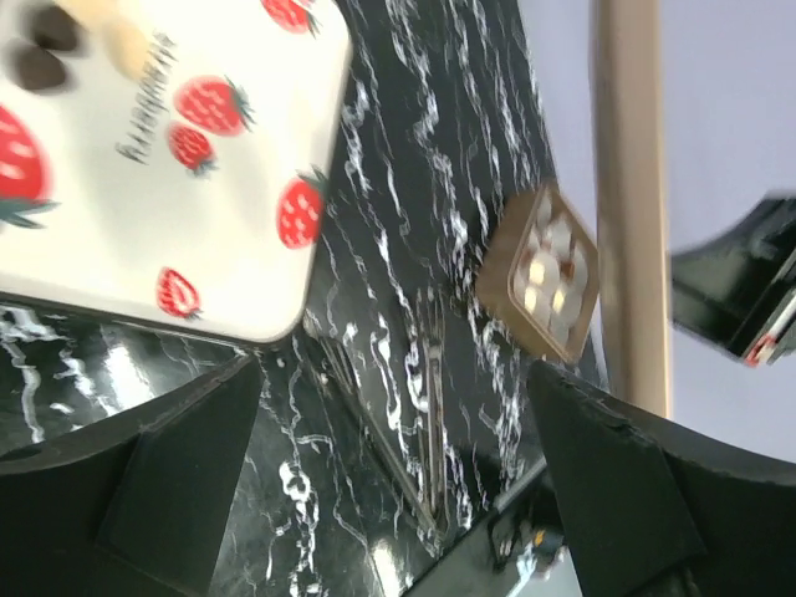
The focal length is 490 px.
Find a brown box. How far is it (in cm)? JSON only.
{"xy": [495, 295], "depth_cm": 60.1}
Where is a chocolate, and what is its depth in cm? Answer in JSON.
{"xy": [54, 30], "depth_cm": 32.4}
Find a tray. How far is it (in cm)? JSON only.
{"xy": [164, 177], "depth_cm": 37.8}
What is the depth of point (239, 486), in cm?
41.0
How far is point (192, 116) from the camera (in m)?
0.394
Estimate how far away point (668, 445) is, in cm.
7.8
